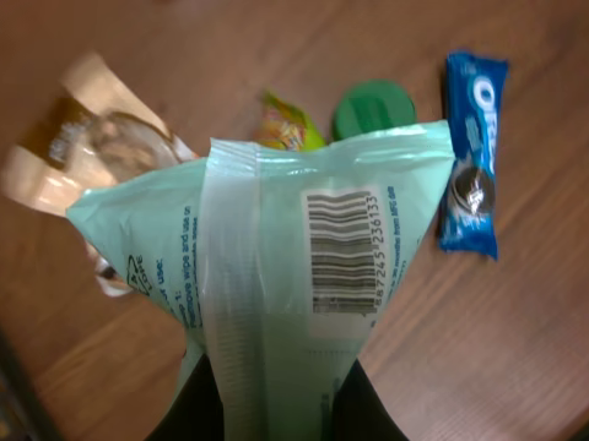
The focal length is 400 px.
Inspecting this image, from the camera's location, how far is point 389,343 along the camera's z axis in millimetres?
399

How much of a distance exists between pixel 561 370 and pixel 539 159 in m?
0.21

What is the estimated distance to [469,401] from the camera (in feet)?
1.31

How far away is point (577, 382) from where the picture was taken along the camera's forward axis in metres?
0.40

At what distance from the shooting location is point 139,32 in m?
0.41

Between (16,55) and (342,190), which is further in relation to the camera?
(16,55)

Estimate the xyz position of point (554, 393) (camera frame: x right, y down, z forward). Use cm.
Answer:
(25.4, 17.1, 40.3)

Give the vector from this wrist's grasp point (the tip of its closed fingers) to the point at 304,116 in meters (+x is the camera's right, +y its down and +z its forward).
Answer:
(0.015, -0.124, 0.252)

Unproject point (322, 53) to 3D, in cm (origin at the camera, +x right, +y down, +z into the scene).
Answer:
(2.8, -17.3, 41.3)

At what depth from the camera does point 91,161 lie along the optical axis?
359mm

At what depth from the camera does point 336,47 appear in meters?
0.41

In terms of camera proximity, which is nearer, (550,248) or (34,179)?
(34,179)

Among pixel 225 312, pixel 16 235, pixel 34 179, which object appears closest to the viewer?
pixel 225 312

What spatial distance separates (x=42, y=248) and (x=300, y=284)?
41.6 cm

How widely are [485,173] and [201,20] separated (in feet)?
1.05

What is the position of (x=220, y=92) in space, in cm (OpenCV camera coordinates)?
(-7.7, -13.2, 40.7)

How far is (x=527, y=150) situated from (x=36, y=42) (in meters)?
0.52

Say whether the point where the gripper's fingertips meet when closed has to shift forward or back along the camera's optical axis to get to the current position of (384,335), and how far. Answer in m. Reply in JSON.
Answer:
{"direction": "forward", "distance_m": 0.305}

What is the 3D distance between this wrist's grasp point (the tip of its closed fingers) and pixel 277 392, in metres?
0.03

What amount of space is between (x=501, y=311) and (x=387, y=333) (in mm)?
116

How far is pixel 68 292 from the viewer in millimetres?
391

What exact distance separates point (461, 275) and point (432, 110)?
168 millimetres

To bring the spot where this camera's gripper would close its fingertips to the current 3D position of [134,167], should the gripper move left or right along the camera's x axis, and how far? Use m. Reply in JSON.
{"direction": "left", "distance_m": 0.145}

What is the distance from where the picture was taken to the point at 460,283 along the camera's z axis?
0.41 metres

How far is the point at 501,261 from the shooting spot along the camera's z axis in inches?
16.07

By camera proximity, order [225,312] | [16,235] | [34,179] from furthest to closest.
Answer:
[16,235]
[34,179]
[225,312]

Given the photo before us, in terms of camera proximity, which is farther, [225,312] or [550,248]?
[550,248]
